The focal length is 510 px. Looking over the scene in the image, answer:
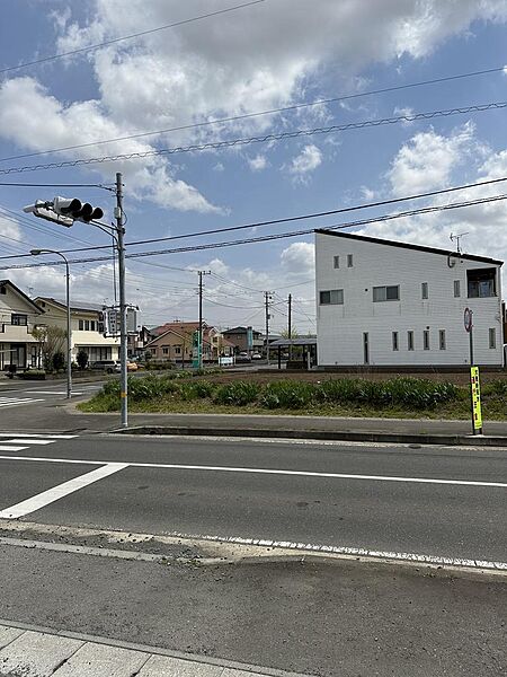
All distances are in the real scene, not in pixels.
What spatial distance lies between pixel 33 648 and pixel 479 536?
4041mm

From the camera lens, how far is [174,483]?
24.2 feet

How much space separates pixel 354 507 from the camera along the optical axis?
605 cm

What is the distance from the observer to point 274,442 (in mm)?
10836

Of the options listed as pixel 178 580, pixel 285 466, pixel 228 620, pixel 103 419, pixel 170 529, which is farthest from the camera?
pixel 103 419

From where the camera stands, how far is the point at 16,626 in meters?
3.38

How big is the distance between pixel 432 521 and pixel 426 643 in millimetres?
2535

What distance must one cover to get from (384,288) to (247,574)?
3561 cm

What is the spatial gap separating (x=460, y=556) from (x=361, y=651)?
1.92 m

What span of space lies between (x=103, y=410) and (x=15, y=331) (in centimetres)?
3551

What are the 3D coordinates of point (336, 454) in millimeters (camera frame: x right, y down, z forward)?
(1534, 2139, 9391)

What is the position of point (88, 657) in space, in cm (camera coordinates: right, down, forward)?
(-98, 188, 300)

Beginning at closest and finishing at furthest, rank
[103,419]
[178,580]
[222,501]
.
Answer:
[178,580], [222,501], [103,419]

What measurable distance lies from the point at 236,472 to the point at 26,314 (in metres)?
49.8

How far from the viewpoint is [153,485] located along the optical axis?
727 cm

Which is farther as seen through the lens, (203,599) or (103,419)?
(103,419)

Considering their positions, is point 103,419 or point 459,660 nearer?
point 459,660

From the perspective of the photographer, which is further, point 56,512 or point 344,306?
point 344,306

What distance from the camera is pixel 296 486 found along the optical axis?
277 inches

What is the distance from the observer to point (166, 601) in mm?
3703

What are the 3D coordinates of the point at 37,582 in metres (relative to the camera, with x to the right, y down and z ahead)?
(-1.74, 1.97, 4.10)

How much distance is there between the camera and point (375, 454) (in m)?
9.36

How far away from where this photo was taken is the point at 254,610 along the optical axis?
354cm
